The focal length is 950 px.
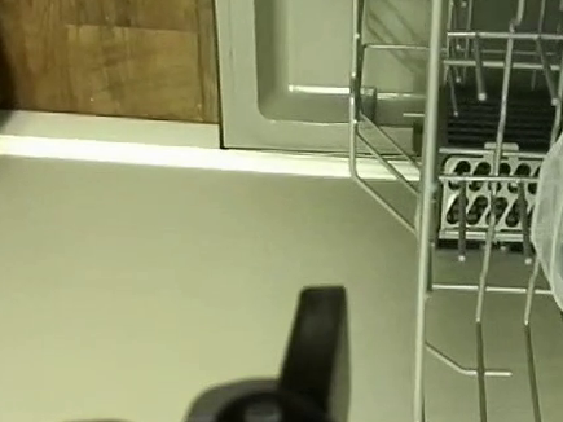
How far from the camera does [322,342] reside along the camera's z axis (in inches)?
5.35

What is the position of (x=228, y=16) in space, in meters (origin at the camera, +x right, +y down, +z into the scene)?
(-0.047, -0.182, 0.914)

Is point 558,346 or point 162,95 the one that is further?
point 162,95

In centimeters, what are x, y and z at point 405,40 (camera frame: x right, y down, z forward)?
(11.6, -15.9, 88.2)

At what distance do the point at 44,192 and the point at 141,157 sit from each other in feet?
0.394

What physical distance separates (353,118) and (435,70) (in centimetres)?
53.5

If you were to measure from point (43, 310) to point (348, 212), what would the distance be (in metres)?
0.322

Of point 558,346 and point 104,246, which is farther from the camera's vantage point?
point 104,246

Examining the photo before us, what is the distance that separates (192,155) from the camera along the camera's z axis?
1.151 m

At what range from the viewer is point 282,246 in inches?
38.59

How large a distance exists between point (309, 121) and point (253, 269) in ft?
0.528

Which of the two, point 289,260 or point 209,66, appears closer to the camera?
point 289,260

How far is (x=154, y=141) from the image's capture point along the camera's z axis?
1172 mm

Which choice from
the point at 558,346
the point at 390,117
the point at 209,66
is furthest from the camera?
the point at 209,66

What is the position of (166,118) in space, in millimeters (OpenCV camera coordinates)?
(-137, -113, 1207)

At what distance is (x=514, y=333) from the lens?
2.110 feet

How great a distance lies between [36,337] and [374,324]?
0.296 m

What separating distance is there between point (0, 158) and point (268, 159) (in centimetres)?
31.3

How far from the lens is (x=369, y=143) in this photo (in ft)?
3.084

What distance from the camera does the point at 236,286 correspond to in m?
0.924

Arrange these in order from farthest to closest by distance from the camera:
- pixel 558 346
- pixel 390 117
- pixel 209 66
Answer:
pixel 209 66 > pixel 390 117 > pixel 558 346

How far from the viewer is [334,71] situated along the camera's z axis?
3.126 ft

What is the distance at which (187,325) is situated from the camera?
87.7 centimetres
